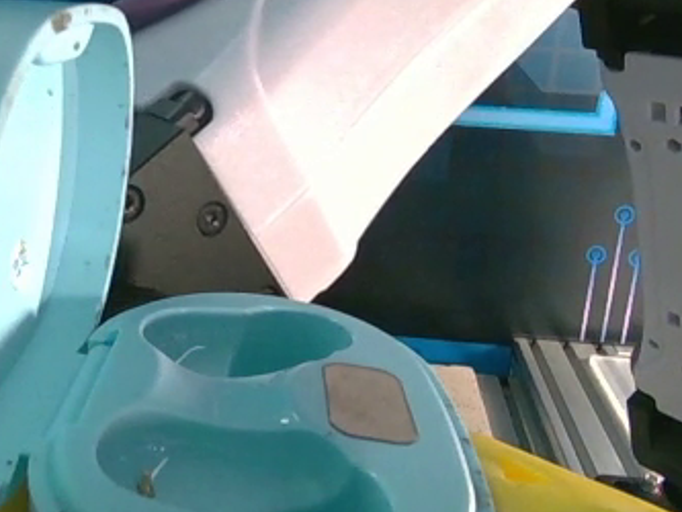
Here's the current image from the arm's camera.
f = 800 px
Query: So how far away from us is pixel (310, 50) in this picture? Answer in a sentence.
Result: The depth of pixel (310, 50) is 15.4 cm.
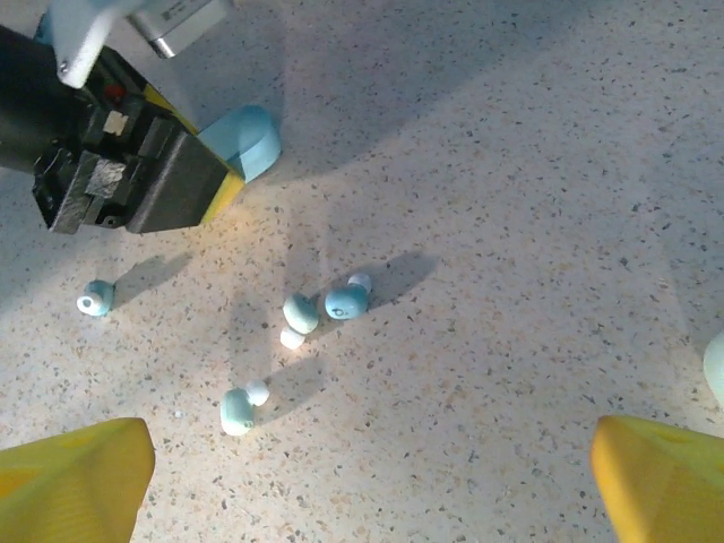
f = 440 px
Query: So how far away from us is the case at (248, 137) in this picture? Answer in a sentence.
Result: The depth of the case at (248, 137) is 26.4 cm.
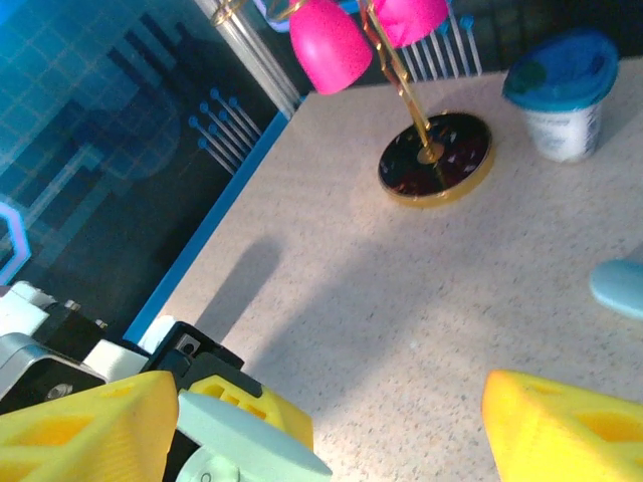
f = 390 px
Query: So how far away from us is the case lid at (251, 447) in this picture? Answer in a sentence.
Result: The depth of the case lid at (251, 447) is 11.0 cm.
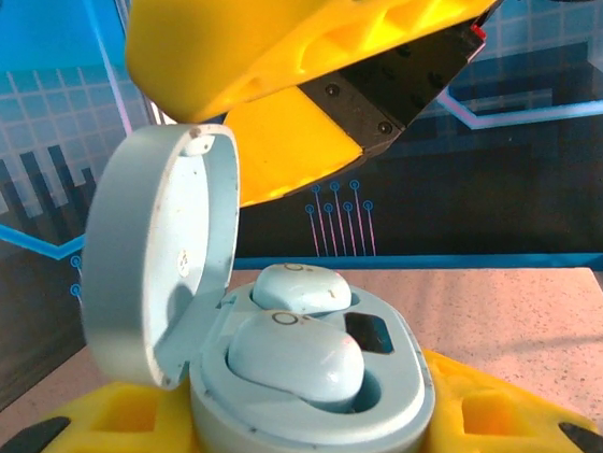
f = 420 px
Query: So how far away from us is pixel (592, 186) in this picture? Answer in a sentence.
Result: The depth of pixel (592, 186) is 58.6 cm.
